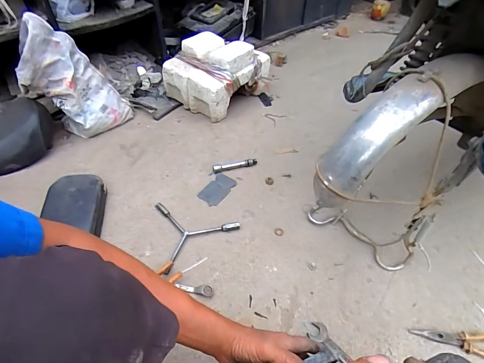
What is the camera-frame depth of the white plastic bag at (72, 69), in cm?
95.5
